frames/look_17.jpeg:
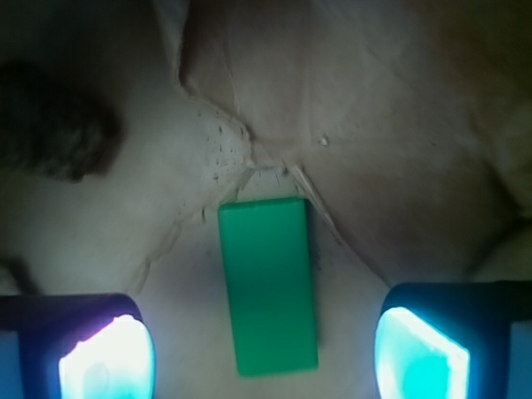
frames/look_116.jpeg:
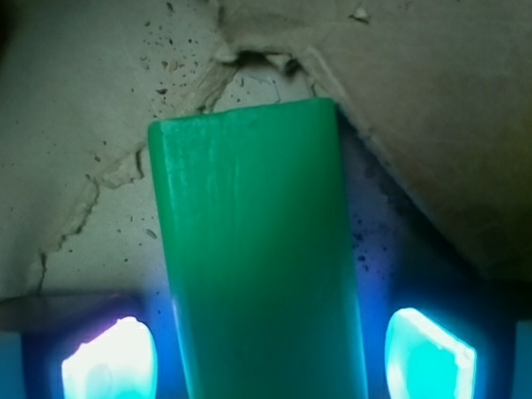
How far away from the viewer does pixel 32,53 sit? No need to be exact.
6 centimetres
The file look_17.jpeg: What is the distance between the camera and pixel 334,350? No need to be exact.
12 centimetres
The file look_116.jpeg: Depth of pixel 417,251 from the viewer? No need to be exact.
6 centimetres
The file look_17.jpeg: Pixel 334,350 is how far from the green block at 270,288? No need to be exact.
4 centimetres
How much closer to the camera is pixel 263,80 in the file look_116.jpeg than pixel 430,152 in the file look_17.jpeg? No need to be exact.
5 centimetres
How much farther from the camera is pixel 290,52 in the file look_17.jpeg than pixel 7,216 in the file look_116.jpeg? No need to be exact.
5 centimetres
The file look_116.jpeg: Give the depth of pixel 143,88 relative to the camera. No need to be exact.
6 centimetres
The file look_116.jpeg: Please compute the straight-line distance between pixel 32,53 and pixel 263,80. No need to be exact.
5 centimetres
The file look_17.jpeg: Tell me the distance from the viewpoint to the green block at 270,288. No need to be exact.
10 centimetres
